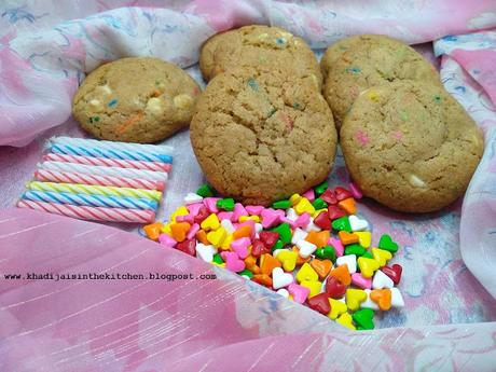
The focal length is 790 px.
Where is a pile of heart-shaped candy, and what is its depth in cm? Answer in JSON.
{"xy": [292, 249], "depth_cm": 34.8}
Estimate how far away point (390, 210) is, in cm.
36.7
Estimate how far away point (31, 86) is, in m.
0.392
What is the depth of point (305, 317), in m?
0.303
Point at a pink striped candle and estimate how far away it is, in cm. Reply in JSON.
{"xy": [92, 211], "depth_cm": 35.7}
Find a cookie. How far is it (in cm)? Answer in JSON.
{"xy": [262, 135], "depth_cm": 35.7}
